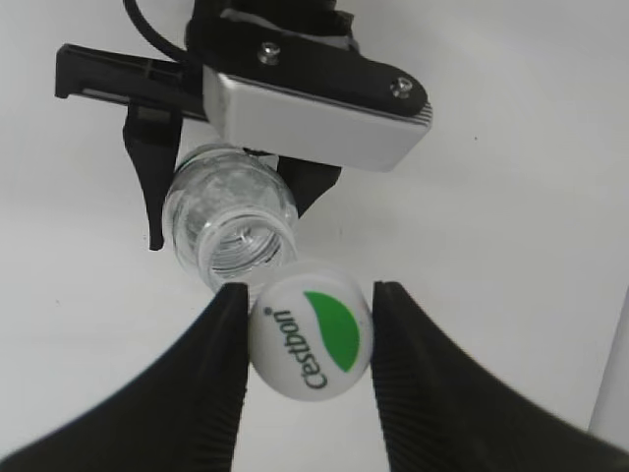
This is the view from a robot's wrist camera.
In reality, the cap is 0.028 m wide.
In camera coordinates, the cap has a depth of 0.104 m.
